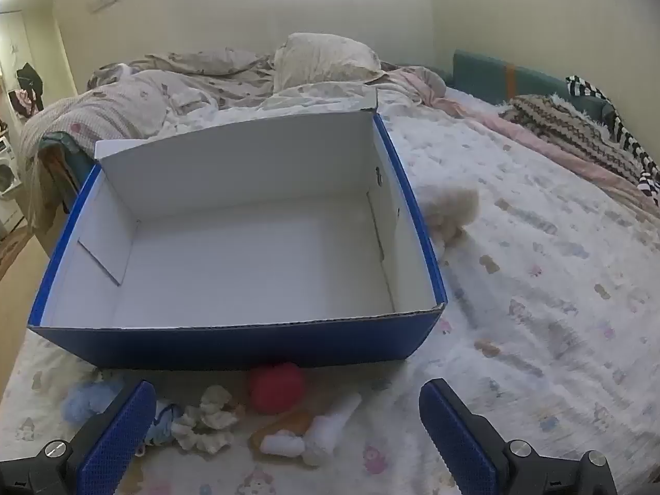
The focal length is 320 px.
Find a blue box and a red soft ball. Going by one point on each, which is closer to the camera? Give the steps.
Blue box: pixel (267, 239), depth ≈ 36.8 cm
Red soft ball: pixel (275, 389), depth ≈ 25.0 cm
Comparison: 25.0 < 36.8
Answer: red soft ball
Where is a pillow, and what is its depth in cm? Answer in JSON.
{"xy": [310, 57], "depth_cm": 98.5}
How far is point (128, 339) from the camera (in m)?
0.21
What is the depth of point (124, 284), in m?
0.37
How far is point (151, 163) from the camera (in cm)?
33.1
